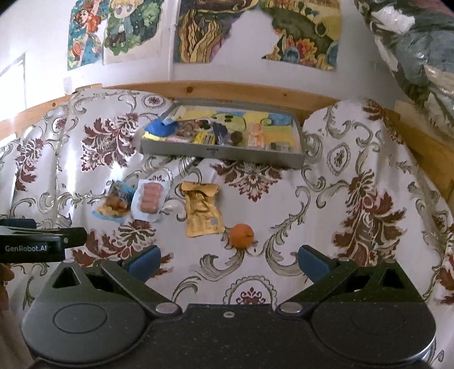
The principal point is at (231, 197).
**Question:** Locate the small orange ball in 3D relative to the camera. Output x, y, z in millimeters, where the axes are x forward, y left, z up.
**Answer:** (302, -17, -55)

